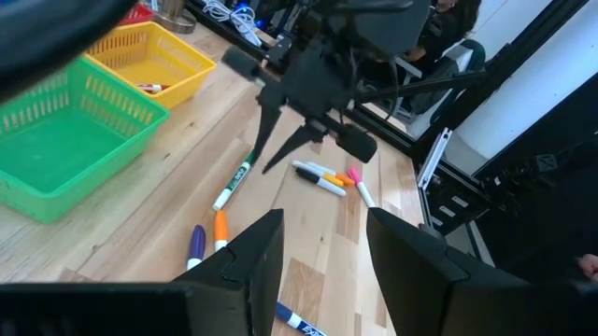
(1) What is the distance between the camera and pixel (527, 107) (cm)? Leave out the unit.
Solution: 304.1
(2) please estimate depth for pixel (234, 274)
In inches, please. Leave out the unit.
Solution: 2.4
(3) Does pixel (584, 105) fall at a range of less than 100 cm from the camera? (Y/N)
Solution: N
